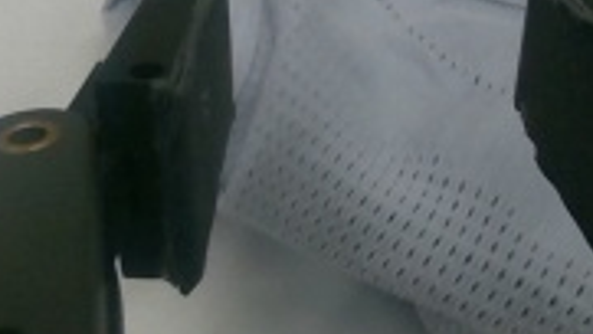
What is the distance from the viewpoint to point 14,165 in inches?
2.97

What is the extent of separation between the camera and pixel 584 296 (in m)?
0.17

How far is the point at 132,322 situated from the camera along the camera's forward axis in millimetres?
182

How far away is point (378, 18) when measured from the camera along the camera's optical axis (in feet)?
0.71

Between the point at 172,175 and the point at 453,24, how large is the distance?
163 millimetres

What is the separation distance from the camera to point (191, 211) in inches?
3.53

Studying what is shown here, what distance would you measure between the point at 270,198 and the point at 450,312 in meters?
0.05

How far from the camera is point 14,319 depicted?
5.8 centimetres

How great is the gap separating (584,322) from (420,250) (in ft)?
0.14

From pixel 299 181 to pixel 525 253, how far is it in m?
0.06

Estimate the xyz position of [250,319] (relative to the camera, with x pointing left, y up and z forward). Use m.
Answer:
(0.011, -0.038, 0.188)

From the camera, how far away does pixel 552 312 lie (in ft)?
0.56

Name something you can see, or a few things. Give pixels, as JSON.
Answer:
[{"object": "mesh fabric", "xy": [407, 73]}]

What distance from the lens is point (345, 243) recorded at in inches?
7.20

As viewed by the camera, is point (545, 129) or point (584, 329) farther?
point (584, 329)

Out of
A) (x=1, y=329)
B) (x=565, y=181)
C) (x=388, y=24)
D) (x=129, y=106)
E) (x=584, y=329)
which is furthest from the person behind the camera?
(x=388, y=24)

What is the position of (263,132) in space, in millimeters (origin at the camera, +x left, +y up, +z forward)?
(8, 9, 184)
